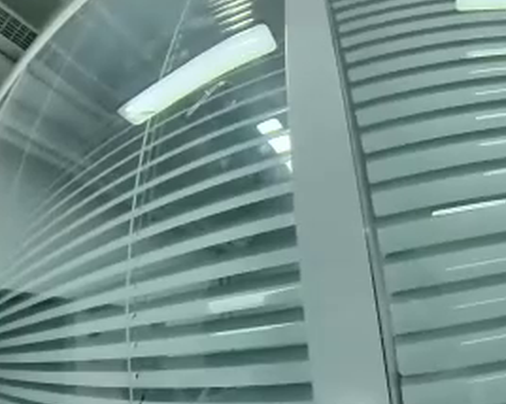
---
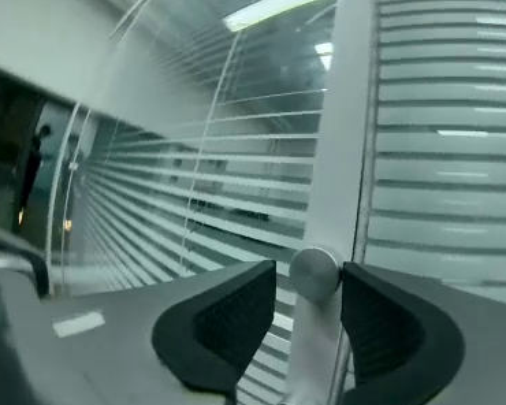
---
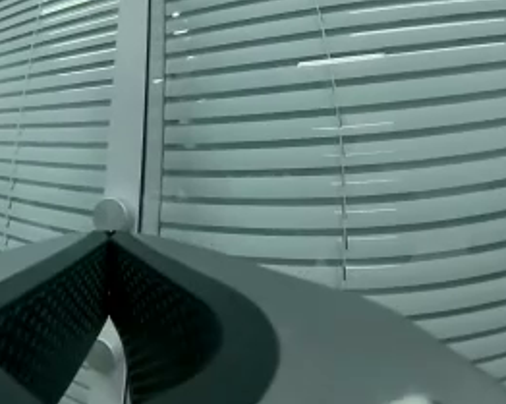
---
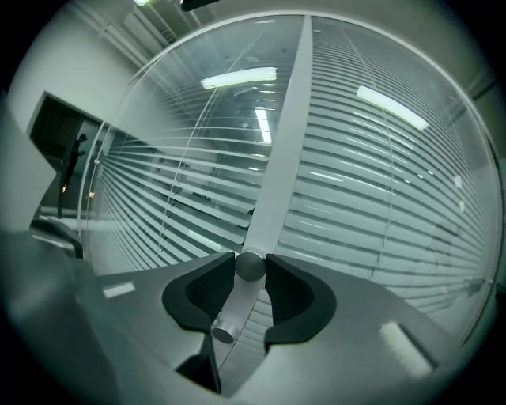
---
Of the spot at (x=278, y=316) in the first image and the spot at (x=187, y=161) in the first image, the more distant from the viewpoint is the spot at (x=187, y=161) in the first image.
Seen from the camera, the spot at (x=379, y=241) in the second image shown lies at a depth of 11.8 cm.
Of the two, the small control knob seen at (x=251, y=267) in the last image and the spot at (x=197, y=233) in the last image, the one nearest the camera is the small control knob seen at (x=251, y=267) in the last image.
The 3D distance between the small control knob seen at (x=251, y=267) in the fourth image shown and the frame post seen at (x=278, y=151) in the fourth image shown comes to 12.9 cm.
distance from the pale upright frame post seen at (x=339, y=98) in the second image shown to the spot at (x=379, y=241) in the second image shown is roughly 10.6 cm
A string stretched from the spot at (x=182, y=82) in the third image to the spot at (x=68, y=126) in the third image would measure 13.8 cm.
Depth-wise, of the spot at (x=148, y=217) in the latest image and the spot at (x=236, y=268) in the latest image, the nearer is the spot at (x=236, y=268) in the latest image.
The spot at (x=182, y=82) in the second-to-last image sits 23.6 cm from the camera.
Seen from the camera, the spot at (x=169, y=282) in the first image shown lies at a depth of 21.6 cm.
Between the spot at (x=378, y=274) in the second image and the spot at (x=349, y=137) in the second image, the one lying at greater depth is the spot at (x=349, y=137) in the second image.
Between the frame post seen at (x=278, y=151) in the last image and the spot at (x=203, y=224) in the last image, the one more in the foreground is the frame post seen at (x=278, y=151) in the last image.
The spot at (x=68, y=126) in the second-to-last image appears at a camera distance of 25.8 cm.
